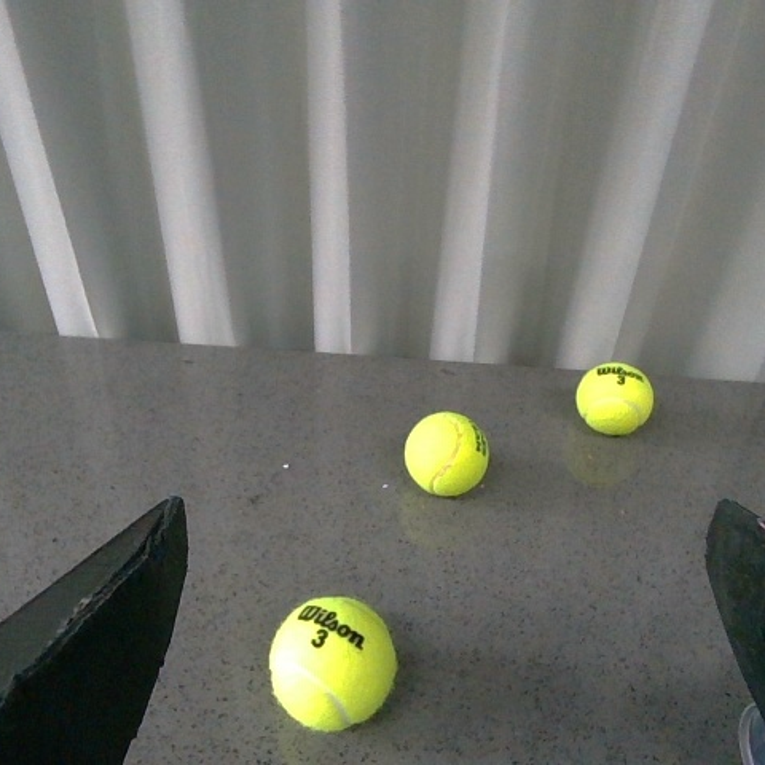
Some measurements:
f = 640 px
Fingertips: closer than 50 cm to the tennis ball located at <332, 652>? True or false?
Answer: true
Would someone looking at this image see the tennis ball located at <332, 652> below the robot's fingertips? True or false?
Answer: true
